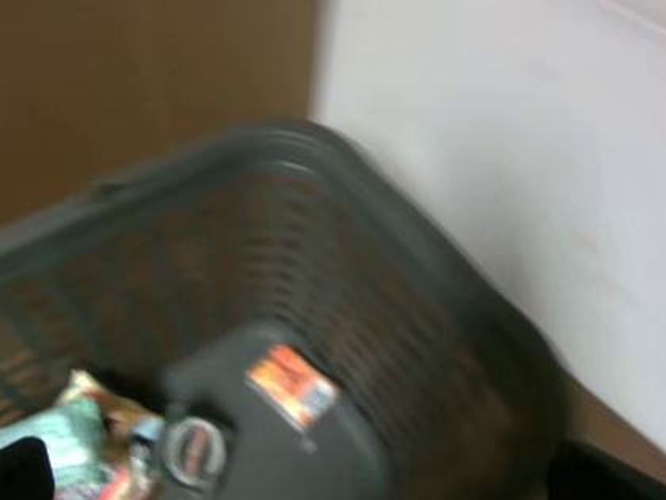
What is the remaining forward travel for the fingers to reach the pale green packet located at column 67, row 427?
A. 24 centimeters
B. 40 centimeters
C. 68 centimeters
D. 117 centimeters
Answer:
A. 24 centimeters
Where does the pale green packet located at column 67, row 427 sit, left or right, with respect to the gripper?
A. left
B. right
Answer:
A. left
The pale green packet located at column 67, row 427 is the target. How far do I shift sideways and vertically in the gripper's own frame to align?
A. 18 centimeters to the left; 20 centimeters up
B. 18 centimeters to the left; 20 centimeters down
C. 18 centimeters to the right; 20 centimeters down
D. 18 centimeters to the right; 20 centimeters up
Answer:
B. 18 centimeters to the left; 20 centimeters down
